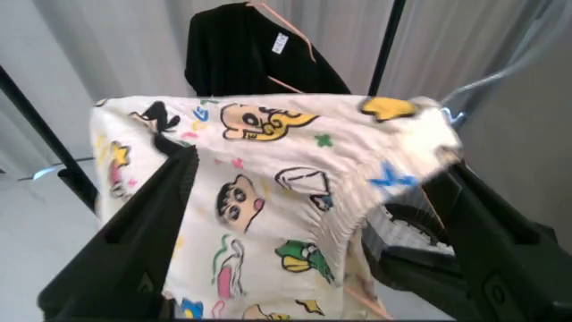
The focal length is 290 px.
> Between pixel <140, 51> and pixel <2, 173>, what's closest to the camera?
Pixel <140, 51>.
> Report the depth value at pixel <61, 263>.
1.23 m.
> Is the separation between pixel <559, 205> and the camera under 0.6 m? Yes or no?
No.
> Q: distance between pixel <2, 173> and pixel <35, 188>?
0.22 m.
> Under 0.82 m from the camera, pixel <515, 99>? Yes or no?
No.
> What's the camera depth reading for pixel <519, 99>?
1.36 m.
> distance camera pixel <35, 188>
1.47 m.
